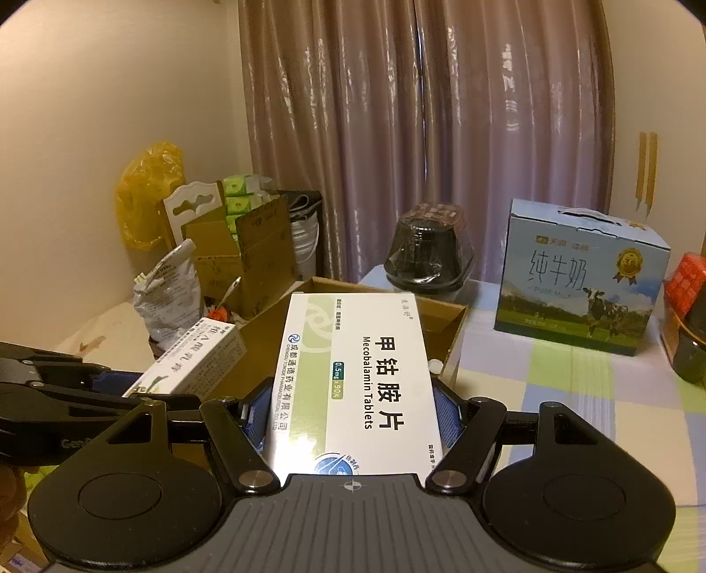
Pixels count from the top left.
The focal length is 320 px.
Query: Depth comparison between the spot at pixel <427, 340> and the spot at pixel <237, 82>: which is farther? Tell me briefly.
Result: the spot at pixel <237, 82>
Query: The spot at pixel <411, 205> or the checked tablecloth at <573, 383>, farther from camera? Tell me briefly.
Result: the spot at pixel <411, 205>
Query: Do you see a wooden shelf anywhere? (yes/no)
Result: no
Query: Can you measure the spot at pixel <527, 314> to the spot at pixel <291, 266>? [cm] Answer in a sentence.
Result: They're about 113 centimetres apart.
